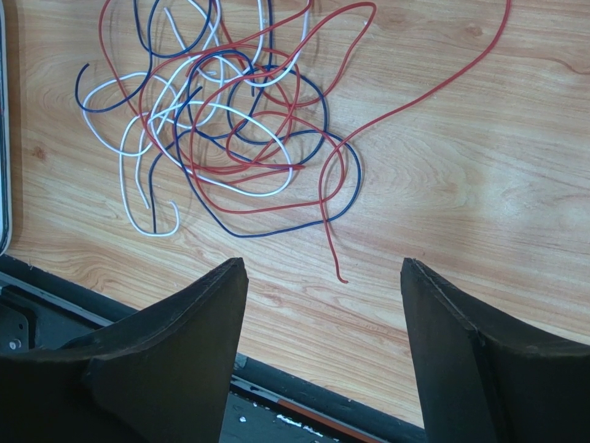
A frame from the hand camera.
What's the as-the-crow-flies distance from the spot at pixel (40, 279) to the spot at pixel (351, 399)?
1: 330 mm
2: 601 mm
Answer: 1
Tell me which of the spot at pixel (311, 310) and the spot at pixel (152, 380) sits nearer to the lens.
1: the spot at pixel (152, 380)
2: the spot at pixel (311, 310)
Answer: 1
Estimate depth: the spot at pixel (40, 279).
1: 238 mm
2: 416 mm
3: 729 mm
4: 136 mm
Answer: 2
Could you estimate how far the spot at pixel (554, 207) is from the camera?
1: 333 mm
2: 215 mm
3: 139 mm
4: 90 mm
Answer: 2
